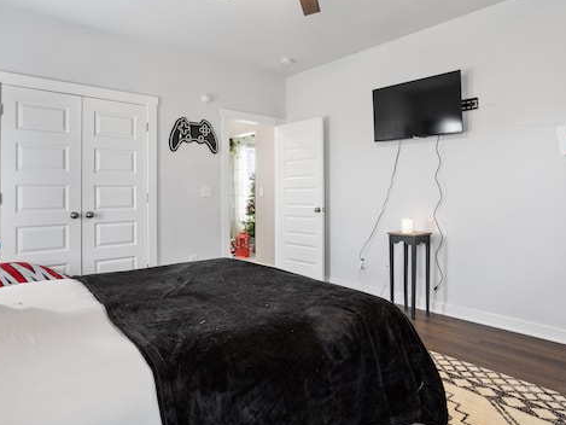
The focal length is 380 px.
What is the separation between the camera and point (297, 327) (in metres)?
1.32

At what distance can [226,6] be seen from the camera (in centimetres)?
322

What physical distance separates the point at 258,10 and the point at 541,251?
3.06m

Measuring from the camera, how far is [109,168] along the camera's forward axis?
3.88 metres

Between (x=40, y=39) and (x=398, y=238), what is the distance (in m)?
3.65

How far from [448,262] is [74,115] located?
12.2 feet

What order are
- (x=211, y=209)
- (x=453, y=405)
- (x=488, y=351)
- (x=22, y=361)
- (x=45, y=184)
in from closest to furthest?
1. (x=22, y=361)
2. (x=453, y=405)
3. (x=488, y=351)
4. (x=45, y=184)
5. (x=211, y=209)

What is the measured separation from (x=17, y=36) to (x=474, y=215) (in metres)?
4.22

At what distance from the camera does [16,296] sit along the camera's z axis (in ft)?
5.78

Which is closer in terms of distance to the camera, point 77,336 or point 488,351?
point 77,336

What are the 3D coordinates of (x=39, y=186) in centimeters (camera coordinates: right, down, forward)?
(-211, -23, 352)

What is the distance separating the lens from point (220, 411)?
1.08m

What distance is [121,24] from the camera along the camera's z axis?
3623 millimetres

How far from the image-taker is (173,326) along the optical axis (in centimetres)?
131

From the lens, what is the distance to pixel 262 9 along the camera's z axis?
3.23 metres

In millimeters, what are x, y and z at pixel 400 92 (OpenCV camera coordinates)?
(1174, -1200, 3704)

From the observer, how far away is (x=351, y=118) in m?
4.36

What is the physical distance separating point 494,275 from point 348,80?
2611 millimetres

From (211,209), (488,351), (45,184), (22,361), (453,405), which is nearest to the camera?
(22,361)

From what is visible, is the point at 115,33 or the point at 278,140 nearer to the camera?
the point at 115,33

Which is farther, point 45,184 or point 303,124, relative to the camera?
point 303,124

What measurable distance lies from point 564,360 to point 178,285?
2570mm

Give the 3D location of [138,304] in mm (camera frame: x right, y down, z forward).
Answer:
(-562, 359, 1578)
